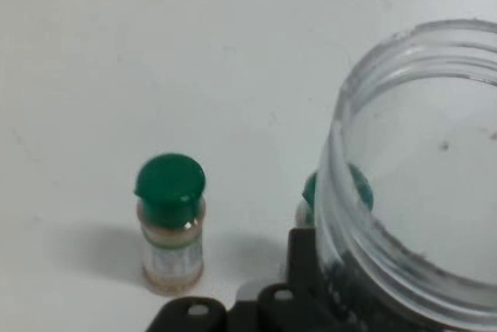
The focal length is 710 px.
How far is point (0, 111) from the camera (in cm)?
51.8
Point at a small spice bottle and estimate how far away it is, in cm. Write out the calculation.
Pixel: (170, 183)
Endpoints: (140, 223), (202, 223)
Apparent size = 202 - 140 = 62 px
Real size ≈ 3.4 cm
Depth = focal length * real size / apparent size = 710 * 3.4 / 62 = 38.9 cm
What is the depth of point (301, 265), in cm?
16.6
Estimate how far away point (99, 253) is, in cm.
45.9
